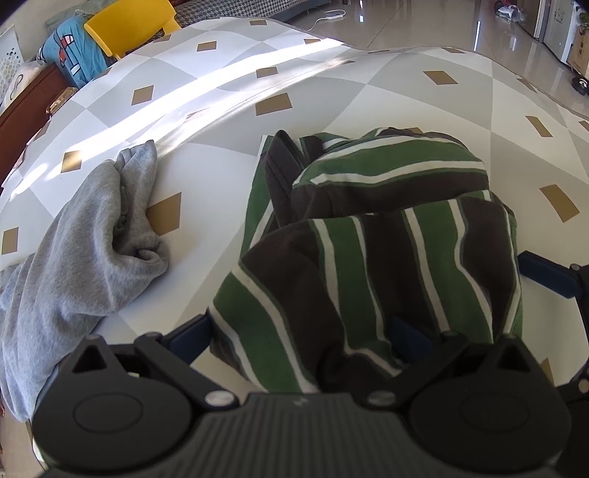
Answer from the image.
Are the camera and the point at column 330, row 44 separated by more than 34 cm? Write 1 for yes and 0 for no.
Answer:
1
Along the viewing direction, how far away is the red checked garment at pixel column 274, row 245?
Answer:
No red checked garment in this image.
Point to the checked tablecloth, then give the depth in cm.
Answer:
column 228, row 84, 44.5 cm
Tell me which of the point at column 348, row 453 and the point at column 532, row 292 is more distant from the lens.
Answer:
The point at column 532, row 292.
